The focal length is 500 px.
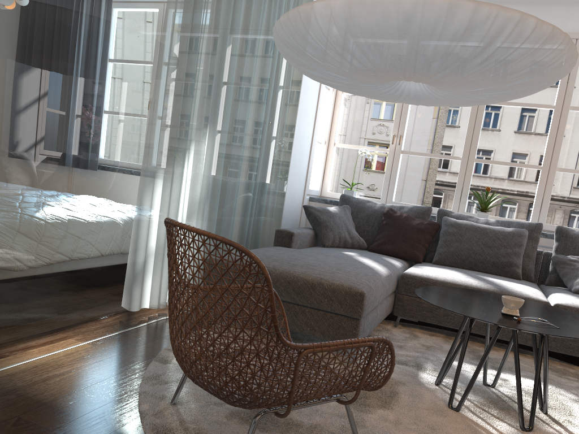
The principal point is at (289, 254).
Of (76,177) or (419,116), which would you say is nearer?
(76,177)

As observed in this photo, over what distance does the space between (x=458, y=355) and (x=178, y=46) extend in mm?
2390

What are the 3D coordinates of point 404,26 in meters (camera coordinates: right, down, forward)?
(0.44, -0.88, 1.93)

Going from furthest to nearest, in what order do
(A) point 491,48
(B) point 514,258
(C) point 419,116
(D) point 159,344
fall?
1. (C) point 419,116
2. (B) point 514,258
3. (D) point 159,344
4. (A) point 491,48

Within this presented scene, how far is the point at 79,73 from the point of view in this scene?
2057mm

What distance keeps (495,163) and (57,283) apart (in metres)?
3.91

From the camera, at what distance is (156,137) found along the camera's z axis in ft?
8.50

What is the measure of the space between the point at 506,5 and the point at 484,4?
3.18 metres

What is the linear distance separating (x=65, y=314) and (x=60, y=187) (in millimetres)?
572

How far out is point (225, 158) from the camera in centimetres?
328

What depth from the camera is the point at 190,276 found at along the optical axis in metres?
3.15

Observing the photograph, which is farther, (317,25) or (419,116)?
(419,116)

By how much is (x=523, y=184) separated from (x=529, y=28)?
57.6 meters

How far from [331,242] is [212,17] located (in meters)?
1.89

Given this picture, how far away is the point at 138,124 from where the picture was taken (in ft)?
8.01

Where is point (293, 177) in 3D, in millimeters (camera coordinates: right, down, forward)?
(33, -682, 4436)

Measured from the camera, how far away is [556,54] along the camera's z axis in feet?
6.73

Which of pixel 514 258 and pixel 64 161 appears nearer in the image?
pixel 64 161

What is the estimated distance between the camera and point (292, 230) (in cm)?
376

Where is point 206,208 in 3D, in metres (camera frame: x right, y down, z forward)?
(-0.53, -0.29, 3.17)

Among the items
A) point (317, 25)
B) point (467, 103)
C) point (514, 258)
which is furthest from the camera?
point (514, 258)

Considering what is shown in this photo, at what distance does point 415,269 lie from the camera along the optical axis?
3.59 metres

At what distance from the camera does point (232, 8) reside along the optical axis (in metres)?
3.03
